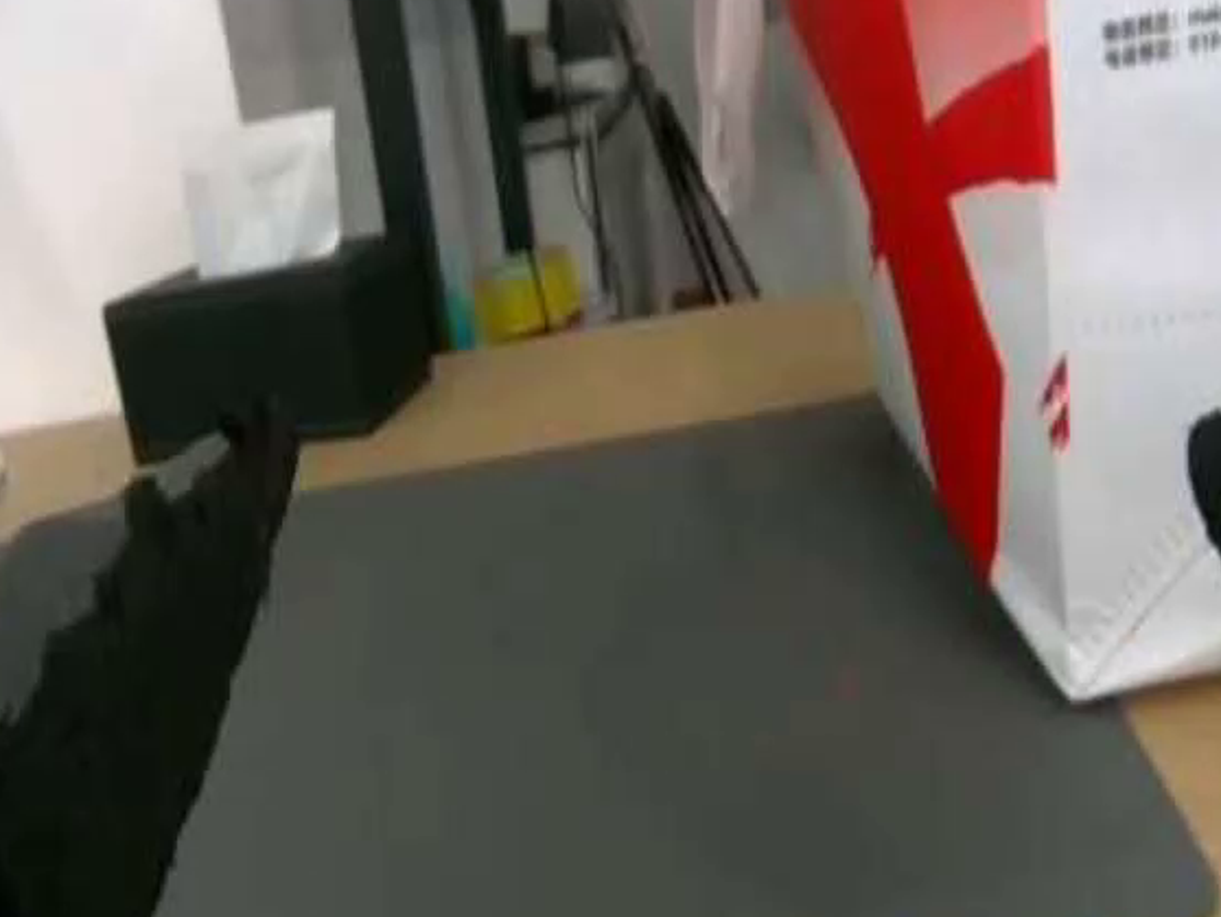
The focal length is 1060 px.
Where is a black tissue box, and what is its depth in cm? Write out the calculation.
Pixel: (324, 335)
Endpoints: (119, 383), (428, 322)
Apparent size = √((428 - 119)² + (383 - 322)²) = 315 px
True size ≈ 23.0 cm
Depth = focal length · true size / apparent size = 1060 · 23.0 / 315 = 77.4 cm
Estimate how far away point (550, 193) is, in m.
2.046
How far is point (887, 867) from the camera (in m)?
0.324
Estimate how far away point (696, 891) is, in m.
0.329
